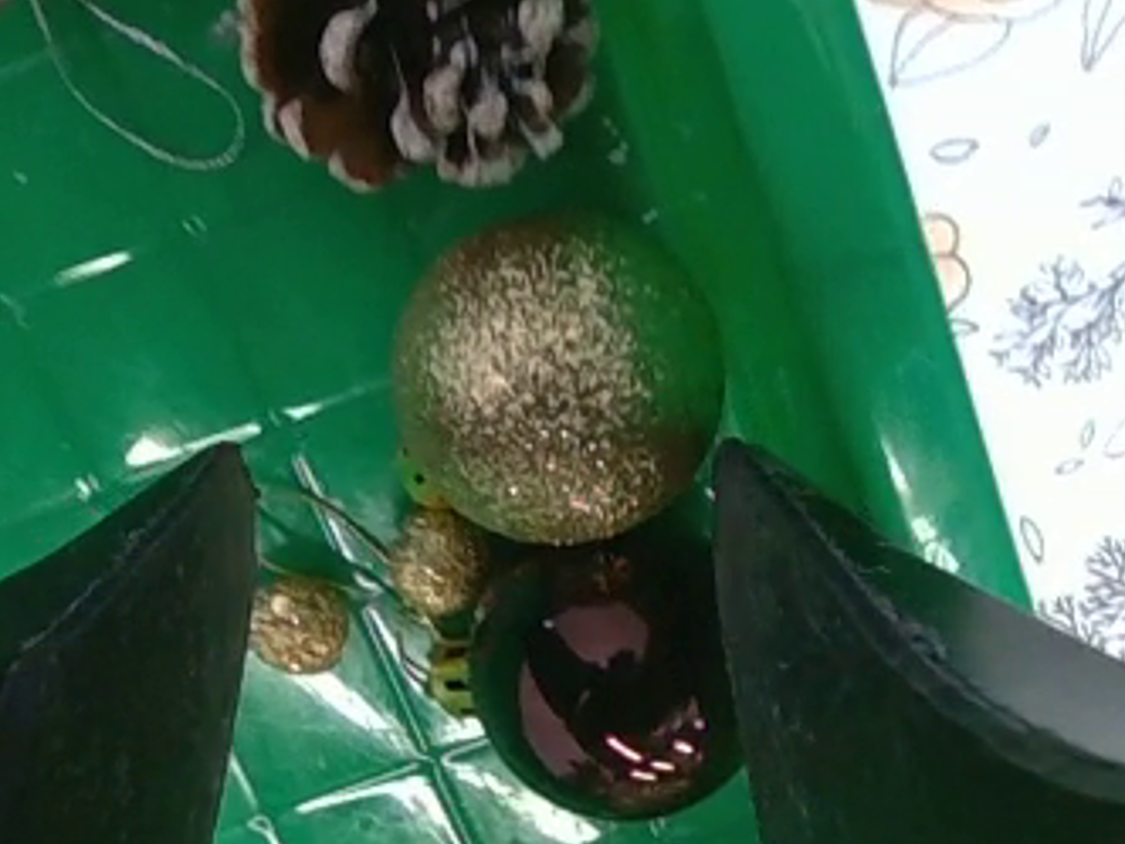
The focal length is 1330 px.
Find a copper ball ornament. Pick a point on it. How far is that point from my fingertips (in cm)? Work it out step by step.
Where the fingertips would meet: pixel (475, 486), depth ≈ 14.9 cm
Copper ball ornament: pixel (557, 340), depth ≈ 13.6 cm
Ahead = object depth − fingertip depth = 13.6 − 14.9 = -1.3 cm
Right of the fingertips ≈ 0.9 cm
Down from the fingertips ≈ -1.7 cm
Distance = √(ahead² + right² + down²) = √((-1.3)² + 0.9² + (-1.7)²) = 2.3 cm
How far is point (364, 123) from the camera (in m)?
0.13
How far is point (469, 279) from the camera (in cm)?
14.1
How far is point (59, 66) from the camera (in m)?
0.16
